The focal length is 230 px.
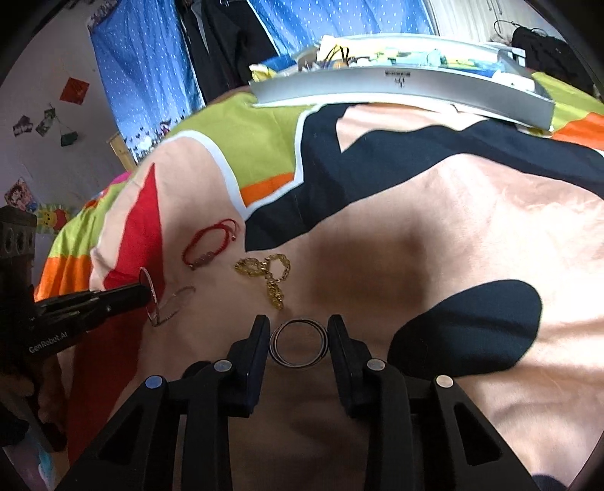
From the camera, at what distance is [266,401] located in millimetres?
101

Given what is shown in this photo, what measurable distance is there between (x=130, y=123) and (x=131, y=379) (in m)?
1.421

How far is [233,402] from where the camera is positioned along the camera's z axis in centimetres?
6.6

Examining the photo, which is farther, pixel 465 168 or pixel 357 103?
pixel 357 103

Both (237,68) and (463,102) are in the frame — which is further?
(237,68)

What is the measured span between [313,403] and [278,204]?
14.6cm

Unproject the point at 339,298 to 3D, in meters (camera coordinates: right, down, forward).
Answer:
(0.026, 0.022, 0.143)

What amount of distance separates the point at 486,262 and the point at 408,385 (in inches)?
3.41

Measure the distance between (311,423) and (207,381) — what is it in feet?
0.176

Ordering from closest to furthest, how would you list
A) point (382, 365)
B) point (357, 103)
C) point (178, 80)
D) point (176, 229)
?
point (382, 365)
point (357, 103)
point (176, 229)
point (178, 80)

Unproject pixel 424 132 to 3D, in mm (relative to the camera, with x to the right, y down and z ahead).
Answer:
(98, -102, 141)

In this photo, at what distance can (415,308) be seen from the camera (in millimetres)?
120

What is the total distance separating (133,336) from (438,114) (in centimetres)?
33.3

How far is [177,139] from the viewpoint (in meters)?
0.262

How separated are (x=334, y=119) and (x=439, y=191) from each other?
10.8cm

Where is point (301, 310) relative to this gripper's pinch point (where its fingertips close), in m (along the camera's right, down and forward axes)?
(0.001, -0.005, 0.021)

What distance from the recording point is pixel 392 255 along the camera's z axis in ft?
0.439

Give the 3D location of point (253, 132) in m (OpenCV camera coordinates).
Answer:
(-0.047, -0.136, 0.212)

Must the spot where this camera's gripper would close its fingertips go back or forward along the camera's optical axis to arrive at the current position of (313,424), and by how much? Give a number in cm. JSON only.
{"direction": "back", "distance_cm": 4.1}

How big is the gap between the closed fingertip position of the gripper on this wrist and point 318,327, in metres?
0.014

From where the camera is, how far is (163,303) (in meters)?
0.178

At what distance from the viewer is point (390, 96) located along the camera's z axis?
0.537ft

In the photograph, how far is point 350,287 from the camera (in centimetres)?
14.2

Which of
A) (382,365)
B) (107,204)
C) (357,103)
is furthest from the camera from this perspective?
(107,204)

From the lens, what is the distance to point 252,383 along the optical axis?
2.94 inches

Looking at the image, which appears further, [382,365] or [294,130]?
[294,130]

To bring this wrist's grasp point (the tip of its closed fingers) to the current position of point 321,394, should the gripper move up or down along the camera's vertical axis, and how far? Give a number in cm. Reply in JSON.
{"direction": "down", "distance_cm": 2.8}
